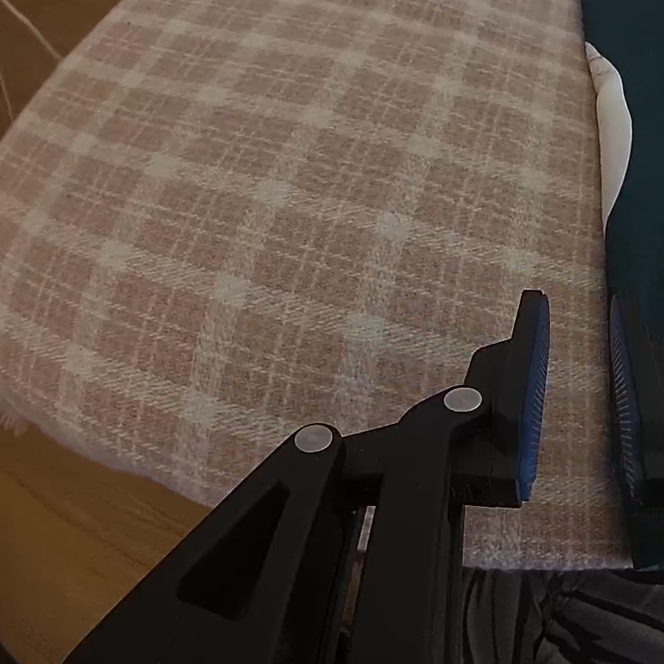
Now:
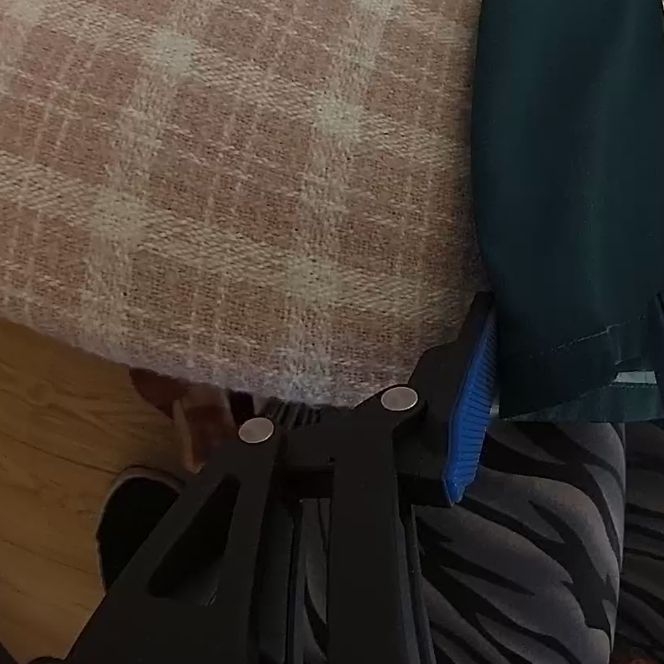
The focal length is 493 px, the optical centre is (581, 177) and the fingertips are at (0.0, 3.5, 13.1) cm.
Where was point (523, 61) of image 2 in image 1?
[648, 290]
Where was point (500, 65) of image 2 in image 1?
[631, 300]
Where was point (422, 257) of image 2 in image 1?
[587, 459]
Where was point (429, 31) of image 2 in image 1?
[568, 279]
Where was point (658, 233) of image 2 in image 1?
out of view
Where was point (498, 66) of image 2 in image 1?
[629, 301]
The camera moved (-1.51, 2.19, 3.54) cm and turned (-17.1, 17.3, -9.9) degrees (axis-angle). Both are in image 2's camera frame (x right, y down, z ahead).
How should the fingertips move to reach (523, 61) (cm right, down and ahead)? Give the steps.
Same point in image 1: (648, 290)
Lens distortion: too large to triangulate
Depth by eye ≈ 14.8 cm
Right of the camera = (x - centre x) * depth / focal length = (523 - 581) * 14.8 / 493 = -1.7 cm
Down from the camera = (y - centre y) * depth / focal length = (61 - 177) * 14.8 / 493 = -3.5 cm
Offset = (right, down, depth) - fingertips = (-1.7, -3.5, 14.8) - (0.0, 3.5, 13.1) = (-1.7, -7.0, 1.7) cm
Between the fingers? no
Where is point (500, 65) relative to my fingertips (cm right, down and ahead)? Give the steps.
Same point in image 1: (631, 300)
Lens distortion: too large to triangulate
Depth by eye ≈ 14.1 cm
Right of the camera = (x - centre x) * depth / focal length = (500 - 581) * 14.1 / 493 = -2.3 cm
Down from the camera = (y - centre y) * depth / focal length = (65 - 177) * 14.1 / 493 = -3.2 cm
Offset = (right, down, depth) - fingertips = (-2.3, -3.2, 14.1) - (0.0, 3.5, 13.1) = (-2.3, -6.7, 1.0) cm
Between the fingers? no
